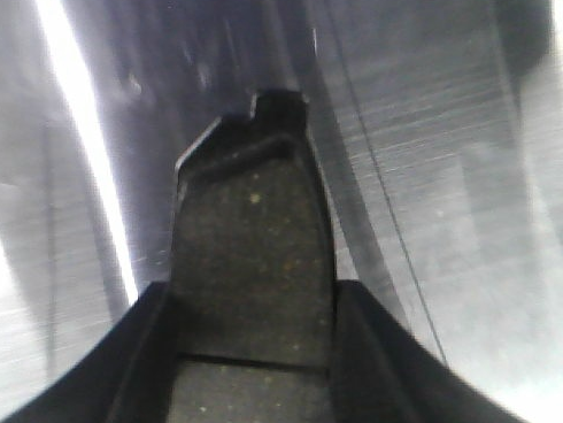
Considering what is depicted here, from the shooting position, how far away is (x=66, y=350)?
8.79 inches

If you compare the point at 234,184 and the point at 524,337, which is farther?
the point at 524,337

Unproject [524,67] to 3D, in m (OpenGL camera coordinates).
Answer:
(0.098, 0.058, -0.232)

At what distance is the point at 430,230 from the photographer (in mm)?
232

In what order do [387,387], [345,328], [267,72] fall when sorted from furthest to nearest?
[267,72] > [345,328] > [387,387]

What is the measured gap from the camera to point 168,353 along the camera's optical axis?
0.105 metres

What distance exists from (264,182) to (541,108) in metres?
0.171

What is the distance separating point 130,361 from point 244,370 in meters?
0.036

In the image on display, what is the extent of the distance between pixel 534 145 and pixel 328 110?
0.279 feet

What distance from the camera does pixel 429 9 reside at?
228 mm

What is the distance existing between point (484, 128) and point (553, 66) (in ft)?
0.122

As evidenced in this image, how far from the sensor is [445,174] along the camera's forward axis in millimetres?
232

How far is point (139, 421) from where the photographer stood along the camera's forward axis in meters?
0.083

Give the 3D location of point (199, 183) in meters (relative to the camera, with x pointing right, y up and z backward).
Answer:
(-0.016, 0.005, -0.108)

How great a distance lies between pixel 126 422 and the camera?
0.243 ft

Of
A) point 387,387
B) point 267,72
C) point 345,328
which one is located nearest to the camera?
point 387,387

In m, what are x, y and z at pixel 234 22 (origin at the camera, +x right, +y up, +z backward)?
(-0.019, 0.078, -0.228)

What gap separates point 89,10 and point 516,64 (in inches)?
6.84

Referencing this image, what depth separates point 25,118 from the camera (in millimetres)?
221

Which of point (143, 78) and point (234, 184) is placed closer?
point (234, 184)

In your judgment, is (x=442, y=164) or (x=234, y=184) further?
(x=442, y=164)

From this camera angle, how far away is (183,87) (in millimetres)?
229

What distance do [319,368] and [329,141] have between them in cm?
12.3
